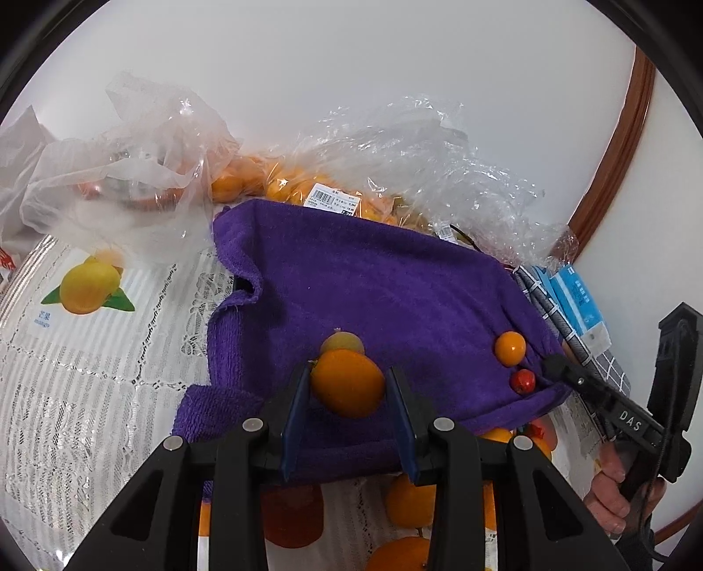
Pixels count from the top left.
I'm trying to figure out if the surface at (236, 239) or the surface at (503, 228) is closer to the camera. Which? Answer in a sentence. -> When the surface at (236, 239) and the surface at (503, 228) are compared by distance to the camera, the closer is the surface at (236, 239).
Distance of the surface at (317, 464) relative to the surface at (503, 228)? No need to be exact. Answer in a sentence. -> The real-world distance between the surface at (503, 228) and the surface at (317, 464) is approximately 479 mm.
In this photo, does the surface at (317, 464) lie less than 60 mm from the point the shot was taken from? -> no
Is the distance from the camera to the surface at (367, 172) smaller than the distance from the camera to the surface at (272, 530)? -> no
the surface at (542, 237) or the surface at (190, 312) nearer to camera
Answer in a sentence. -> When the surface at (542, 237) and the surface at (190, 312) are compared by distance to the camera, the closer is the surface at (190, 312).
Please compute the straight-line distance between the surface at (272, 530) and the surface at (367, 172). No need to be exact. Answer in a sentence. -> Measured in 3D, the distance from the surface at (272, 530) to the surface at (367, 172) is 373 mm.
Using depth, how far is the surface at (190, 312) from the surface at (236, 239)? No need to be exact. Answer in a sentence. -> Measured in 3D, the distance from the surface at (190, 312) to the surface at (236, 239) is 58 mm.
